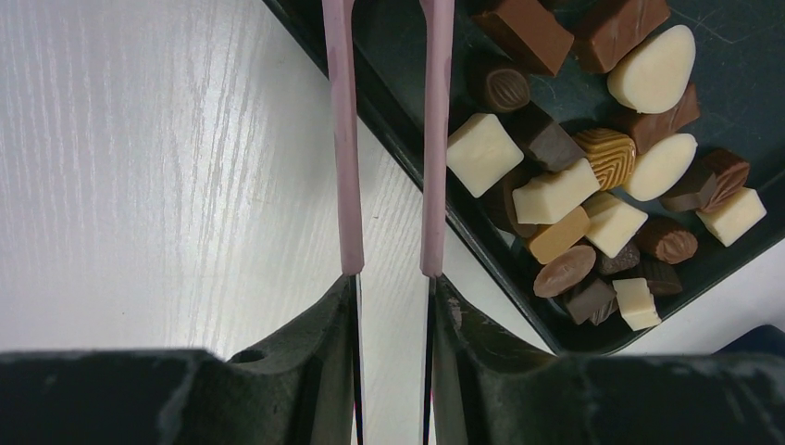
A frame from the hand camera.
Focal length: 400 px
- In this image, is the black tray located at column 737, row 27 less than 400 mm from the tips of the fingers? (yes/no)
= yes
